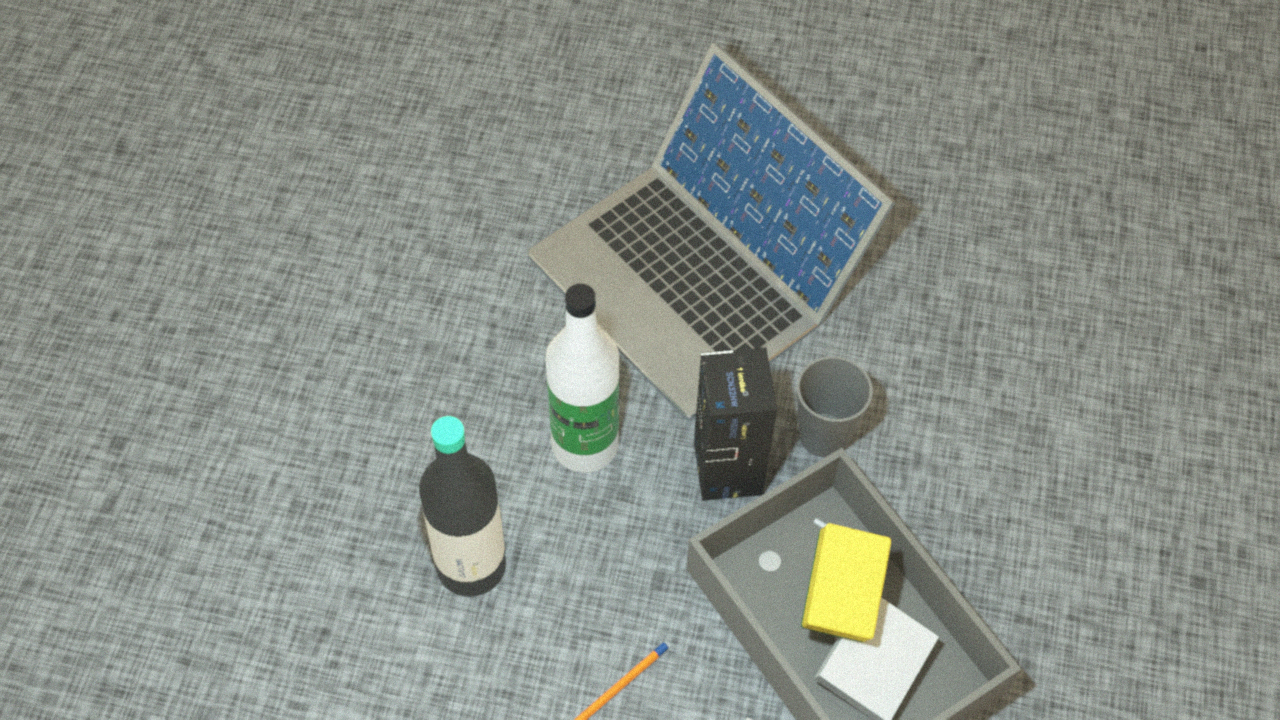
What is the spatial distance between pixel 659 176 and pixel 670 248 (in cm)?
10.9

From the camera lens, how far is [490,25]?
223.1 centimetres

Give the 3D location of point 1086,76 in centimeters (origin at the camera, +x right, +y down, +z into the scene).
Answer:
(58.0, -36.8, 219.8)

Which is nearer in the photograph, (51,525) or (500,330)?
(51,525)

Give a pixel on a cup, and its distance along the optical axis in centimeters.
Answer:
(831, 399), 190.6 centimeters

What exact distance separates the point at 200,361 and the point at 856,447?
762mm

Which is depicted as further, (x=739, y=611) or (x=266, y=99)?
(x=266, y=99)

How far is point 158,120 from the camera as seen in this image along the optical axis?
2.14m

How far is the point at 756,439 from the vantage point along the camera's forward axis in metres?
1.76

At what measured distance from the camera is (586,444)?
1835mm

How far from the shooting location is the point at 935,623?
1.80m

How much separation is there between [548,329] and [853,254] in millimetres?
366

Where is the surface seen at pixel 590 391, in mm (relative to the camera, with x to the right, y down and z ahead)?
(-51, 32, 1738)

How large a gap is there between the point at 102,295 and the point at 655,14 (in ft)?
2.62

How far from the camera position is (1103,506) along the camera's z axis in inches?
73.89

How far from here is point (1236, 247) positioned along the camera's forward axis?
2061 mm

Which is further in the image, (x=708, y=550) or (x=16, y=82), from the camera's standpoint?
(x=16, y=82)

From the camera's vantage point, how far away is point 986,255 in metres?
2.05
